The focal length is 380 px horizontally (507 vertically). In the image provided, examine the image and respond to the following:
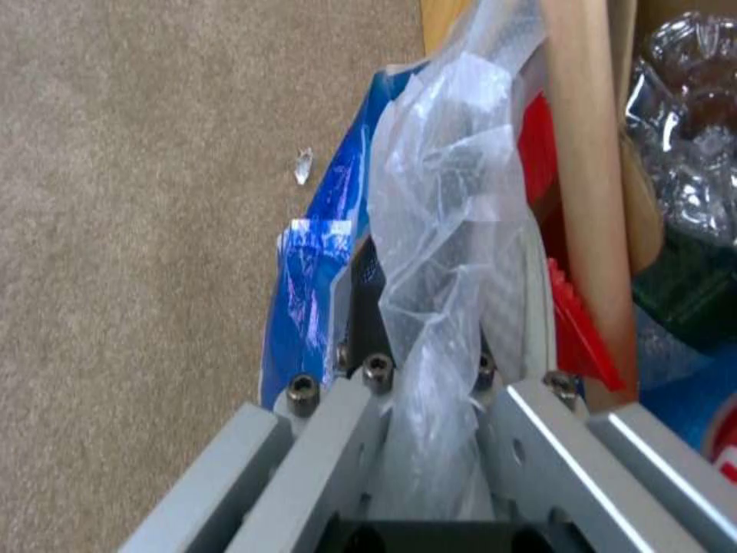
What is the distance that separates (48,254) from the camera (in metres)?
0.360

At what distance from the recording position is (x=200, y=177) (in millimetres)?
412

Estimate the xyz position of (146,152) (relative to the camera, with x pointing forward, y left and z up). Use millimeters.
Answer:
(409, 243, 103)

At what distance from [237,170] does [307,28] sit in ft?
0.625

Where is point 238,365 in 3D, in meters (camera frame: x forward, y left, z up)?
(0.362, 0.125, -0.063)

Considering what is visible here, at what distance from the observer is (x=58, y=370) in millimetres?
333

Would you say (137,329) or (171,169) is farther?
(171,169)

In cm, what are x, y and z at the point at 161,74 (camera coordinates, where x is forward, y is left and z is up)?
(44.0, 24.4, 18.0)

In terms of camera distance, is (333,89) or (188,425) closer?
(188,425)

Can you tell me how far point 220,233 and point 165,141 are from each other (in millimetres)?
106

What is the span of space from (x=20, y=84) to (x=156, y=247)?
20.9 centimetres

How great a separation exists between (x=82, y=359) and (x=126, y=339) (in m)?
0.037

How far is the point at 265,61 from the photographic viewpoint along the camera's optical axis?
473mm

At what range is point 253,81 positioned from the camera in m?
0.462

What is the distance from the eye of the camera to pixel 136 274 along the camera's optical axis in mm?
370

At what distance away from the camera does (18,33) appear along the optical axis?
0.421 metres

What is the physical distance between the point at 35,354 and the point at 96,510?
0.120 metres

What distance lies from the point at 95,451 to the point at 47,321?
0.104 m

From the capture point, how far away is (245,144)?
1.423 feet

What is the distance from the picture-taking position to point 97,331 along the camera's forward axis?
13.71 inches

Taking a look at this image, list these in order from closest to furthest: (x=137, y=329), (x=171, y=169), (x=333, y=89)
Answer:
(x=137, y=329), (x=171, y=169), (x=333, y=89)

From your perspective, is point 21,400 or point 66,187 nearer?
point 21,400

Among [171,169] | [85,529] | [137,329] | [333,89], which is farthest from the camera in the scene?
[333,89]
